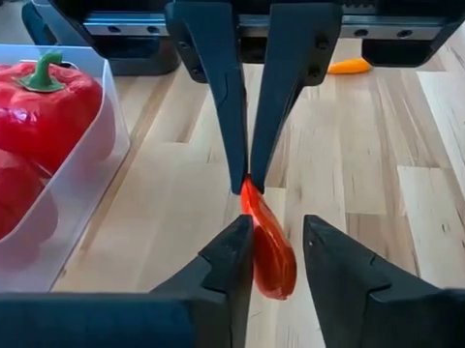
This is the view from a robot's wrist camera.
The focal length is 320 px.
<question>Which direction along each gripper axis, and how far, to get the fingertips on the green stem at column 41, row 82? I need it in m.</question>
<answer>left by 0.152 m, up by 0.044 m and forward by 0.120 m</answer>
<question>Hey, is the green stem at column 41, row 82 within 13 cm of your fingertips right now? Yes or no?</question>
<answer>no</answer>
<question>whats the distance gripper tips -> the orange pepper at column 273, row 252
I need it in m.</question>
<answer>approx. 0.015 m</answer>
